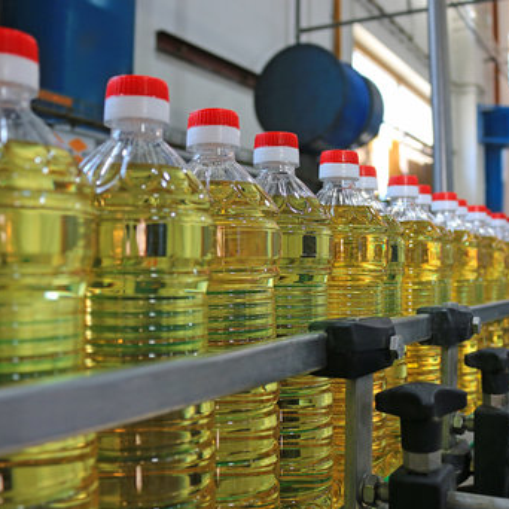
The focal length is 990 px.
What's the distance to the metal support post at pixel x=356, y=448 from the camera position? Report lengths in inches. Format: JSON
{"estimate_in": 24.7}

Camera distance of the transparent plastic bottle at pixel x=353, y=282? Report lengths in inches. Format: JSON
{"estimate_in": 30.8}

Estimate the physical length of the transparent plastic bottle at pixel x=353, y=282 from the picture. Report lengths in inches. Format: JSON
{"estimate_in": 11.1}

